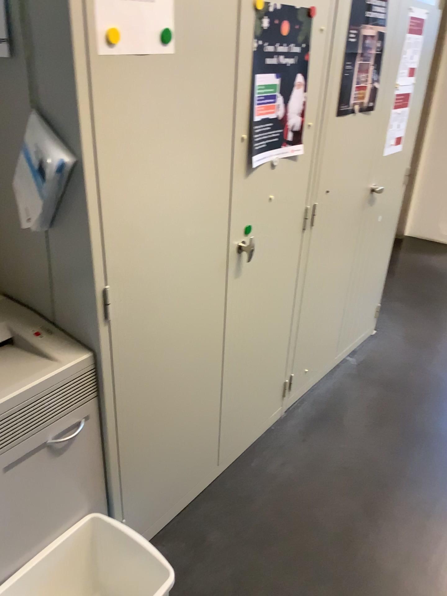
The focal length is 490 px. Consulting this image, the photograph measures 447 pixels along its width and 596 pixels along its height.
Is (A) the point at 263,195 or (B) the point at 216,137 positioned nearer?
(B) the point at 216,137

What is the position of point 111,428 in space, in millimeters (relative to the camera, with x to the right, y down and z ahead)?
(-305, 376, 1360)

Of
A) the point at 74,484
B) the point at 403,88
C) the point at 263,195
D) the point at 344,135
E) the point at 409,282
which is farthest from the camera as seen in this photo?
the point at 409,282

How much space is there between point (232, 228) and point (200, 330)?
0.34m

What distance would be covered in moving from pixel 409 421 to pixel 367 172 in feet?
3.80

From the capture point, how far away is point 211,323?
1.60 meters

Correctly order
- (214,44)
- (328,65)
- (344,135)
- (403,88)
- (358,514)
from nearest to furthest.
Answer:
(214,44), (328,65), (358,514), (344,135), (403,88)

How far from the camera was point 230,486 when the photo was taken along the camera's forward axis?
75.0 inches

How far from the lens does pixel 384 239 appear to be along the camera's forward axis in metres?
2.58

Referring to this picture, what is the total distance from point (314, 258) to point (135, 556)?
4.24 feet

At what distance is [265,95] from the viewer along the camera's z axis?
1414 mm

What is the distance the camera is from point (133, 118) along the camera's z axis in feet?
3.55

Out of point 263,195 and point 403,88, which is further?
point 403,88

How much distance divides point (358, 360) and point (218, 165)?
171 centimetres

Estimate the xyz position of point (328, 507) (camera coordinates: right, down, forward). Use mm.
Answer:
(391, 798, 1829)

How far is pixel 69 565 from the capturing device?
1376mm

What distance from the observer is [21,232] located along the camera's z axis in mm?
1302

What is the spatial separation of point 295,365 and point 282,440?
0.34m

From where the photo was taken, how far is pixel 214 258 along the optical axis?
1490 mm

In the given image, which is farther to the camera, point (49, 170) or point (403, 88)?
point (403, 88)

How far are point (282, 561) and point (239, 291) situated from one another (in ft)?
2.96

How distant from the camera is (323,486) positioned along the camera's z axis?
75.4 inches

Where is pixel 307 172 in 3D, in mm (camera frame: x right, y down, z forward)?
(307, -431, 1791)
